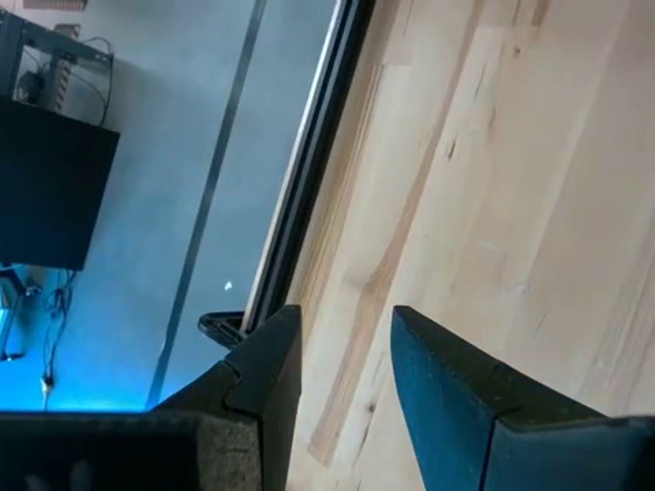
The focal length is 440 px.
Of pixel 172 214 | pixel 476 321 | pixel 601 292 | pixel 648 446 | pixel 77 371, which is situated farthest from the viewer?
pixel 77 371

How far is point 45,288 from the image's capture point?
286.1cm

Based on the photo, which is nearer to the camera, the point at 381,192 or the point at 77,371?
the point at 381,192

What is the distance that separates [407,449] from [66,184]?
100.67 inches

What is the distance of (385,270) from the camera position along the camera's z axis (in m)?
0.338

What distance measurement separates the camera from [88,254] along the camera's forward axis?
2.533 meters

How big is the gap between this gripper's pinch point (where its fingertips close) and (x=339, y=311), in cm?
25.2

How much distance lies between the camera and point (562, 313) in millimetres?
262

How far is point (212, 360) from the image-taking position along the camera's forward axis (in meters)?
1.738

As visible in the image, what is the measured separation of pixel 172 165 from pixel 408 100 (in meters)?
1.927

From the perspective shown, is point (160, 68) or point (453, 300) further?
point (160, 68)

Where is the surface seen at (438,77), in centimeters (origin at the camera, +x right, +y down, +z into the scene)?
(8.1, -12.4, 32.8)

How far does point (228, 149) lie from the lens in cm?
182.4

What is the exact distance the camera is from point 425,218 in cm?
32.3

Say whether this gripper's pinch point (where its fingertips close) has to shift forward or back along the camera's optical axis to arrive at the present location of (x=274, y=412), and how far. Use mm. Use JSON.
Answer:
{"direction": "back", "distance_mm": 44}

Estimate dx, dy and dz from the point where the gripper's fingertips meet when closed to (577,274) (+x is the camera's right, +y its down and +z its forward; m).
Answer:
(0.139, -0.003, 0.150)

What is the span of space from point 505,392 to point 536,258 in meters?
0.232

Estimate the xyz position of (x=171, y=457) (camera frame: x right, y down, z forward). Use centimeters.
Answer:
(-1.3, 1.7, 3.5)

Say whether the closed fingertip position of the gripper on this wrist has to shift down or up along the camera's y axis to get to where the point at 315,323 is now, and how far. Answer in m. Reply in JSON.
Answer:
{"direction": "down", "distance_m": 0.046}

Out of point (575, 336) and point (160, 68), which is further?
point (160, 68)

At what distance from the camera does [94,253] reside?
8.144 feet

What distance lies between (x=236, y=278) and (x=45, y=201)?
135.7cm

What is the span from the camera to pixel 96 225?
250.8 cm

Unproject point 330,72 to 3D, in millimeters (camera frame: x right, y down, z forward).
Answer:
(2, -147, 376)

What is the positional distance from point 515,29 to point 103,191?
8.516 feet

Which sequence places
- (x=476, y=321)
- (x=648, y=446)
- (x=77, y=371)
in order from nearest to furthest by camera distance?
(x=648, y=446) < (x=476, y=321) < (x=77, y=371)

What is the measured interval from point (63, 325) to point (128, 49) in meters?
1.700
